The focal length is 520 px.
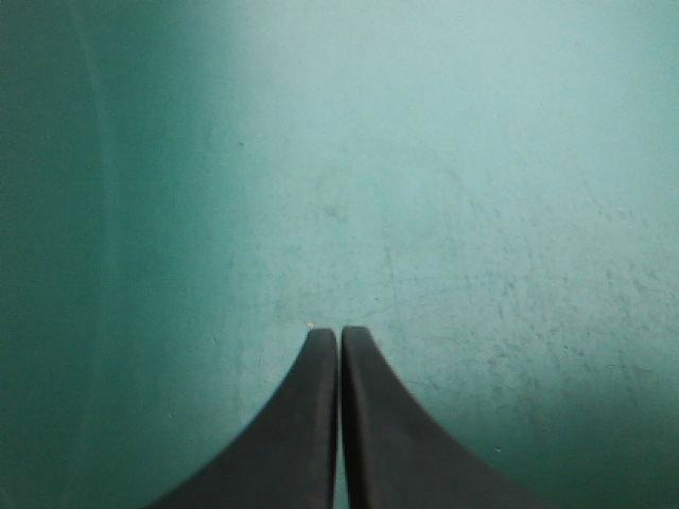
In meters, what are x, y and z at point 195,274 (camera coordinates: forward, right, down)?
(0.290, -0.077, 0.025)

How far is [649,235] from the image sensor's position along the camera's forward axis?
1.208ft

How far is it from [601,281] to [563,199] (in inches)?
2.45

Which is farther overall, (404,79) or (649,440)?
(404,79)

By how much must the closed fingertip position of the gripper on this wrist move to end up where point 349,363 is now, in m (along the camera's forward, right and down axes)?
(-0.022, 0.001, -0.006)

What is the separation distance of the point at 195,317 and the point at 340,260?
8.8 cm

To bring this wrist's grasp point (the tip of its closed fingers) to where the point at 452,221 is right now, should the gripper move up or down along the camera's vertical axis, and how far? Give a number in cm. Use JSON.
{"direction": "up", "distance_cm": 3.6}

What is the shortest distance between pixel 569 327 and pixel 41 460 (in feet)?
0.94

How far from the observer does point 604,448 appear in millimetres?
288

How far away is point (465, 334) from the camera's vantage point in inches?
11.97

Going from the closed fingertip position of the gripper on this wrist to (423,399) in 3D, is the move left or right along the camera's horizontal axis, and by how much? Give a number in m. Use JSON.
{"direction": "right", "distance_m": 0.046}

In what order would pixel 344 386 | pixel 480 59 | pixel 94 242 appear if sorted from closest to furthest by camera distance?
1. pixel 344 386
2. pixel 94 242
3. pixel 480 59

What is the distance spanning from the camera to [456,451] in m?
0.07

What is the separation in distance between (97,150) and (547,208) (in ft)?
0.96

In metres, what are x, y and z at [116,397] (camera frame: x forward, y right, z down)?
(0.252, -0.104, 0.081)

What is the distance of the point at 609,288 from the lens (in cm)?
34.0

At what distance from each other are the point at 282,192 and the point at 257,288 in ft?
0.22

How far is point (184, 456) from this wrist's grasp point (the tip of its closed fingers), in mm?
163

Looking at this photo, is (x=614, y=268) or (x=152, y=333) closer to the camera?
(x=152, y=333)

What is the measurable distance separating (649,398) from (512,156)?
176mm

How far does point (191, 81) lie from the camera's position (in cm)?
35.6

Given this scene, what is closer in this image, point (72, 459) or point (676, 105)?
point (72, 459)

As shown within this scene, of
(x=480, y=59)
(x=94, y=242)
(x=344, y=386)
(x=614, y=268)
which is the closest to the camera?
(x=344, y=386)

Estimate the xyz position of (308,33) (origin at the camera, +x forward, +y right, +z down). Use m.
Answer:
(0.400, -0.021, -0.148)

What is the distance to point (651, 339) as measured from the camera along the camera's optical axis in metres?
0.33

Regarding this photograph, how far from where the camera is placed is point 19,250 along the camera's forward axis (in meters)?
0.28

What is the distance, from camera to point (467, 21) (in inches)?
17.48
